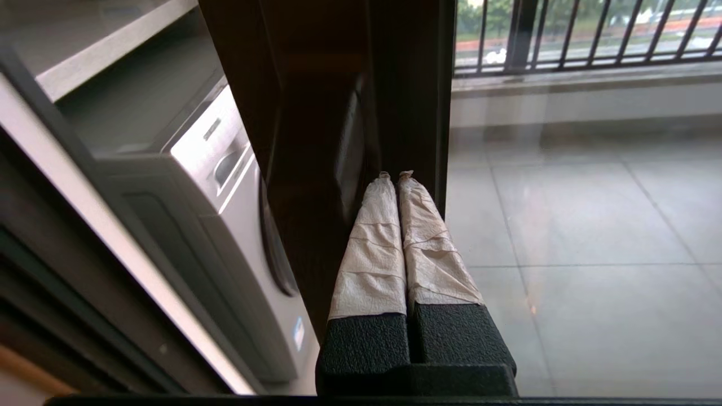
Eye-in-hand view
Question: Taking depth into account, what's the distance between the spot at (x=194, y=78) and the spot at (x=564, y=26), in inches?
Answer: Close to 64.7 inches.

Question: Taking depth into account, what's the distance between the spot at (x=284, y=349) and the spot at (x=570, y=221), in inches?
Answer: Close to 47.1 inches.

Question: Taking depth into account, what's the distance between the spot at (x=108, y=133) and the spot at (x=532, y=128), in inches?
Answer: Close to 70.3 inches.

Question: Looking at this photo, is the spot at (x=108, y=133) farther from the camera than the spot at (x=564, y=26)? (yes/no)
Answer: no

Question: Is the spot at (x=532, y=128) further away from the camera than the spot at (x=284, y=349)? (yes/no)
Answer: yes

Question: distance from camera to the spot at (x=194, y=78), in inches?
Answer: The depth is 28.6 inches.

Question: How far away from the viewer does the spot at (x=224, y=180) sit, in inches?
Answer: About 24.4 inches.

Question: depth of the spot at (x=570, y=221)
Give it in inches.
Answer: Maybe 57.3 inches.

